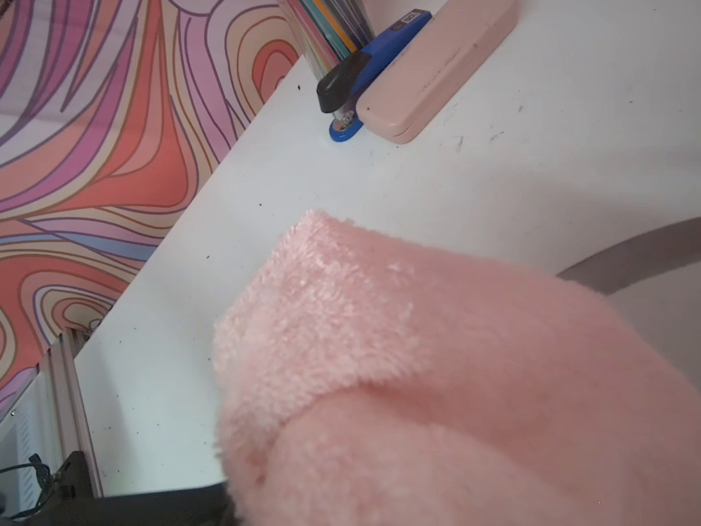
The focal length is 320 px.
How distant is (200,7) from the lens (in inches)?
16.42

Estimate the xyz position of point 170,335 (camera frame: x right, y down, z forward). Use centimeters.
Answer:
(-22.6, 8.4, 36.7)

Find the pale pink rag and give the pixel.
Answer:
[450,374]

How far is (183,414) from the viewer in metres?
0.314

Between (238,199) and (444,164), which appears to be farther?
(238,199)

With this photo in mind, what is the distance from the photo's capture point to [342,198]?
0.349m

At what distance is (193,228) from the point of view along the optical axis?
429 mm

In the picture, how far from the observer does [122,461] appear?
31.9cm

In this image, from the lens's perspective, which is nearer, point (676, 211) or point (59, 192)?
point (676, 211)

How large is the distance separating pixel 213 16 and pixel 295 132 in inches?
8.11

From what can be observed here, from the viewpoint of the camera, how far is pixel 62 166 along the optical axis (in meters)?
0.374

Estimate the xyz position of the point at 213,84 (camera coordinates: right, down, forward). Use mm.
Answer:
(-216, -262, 473)

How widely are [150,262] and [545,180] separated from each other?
0.482 m

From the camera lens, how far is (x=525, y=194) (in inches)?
11.03

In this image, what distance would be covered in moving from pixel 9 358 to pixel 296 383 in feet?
2.099

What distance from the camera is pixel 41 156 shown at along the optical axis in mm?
355

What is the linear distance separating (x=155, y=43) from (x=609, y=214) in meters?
0.525
